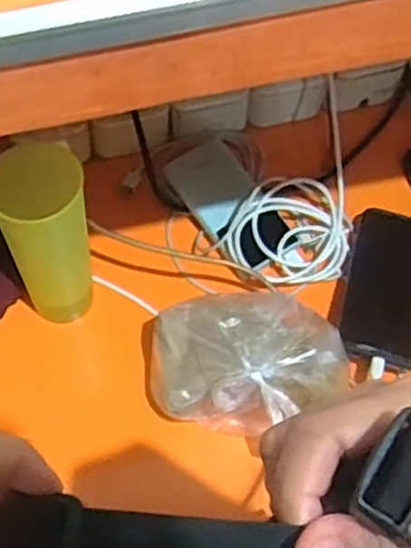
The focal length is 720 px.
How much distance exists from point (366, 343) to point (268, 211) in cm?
16.1

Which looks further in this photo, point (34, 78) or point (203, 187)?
point (203, 187)

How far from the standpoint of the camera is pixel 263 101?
0.792 metres

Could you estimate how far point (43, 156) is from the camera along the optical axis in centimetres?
55.1

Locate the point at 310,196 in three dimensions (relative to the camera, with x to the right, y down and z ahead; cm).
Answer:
(10.0, -7.3, 74.1)

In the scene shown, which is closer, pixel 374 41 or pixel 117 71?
pixel 117 71

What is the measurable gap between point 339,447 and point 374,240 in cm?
51.9

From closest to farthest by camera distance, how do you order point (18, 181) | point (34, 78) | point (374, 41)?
point (34, 78)
point (374, 41)
point (18, 181)

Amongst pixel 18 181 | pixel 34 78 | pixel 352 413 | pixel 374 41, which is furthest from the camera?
pixel 18 181

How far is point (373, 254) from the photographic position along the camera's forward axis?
0.708 meters

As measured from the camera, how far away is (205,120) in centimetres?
79.4

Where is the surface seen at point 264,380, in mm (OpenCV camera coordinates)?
(46, 84, 565)

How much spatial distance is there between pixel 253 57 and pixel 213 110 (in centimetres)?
38.6

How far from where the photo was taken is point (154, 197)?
75.0 cm

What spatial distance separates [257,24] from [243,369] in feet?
0.865

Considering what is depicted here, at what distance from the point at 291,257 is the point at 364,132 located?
20.7 centimetres

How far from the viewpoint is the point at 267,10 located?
39.1 centimetres

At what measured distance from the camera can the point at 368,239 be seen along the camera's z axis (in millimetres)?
719

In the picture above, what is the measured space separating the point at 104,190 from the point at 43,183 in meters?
0.212

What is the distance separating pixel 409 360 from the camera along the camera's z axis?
63.8cm

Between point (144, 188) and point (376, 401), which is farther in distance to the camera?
point (144, 188)

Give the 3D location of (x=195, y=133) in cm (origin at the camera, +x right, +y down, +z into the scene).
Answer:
(-1.2, -14.1, 77.9)

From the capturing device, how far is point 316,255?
71.4 cm
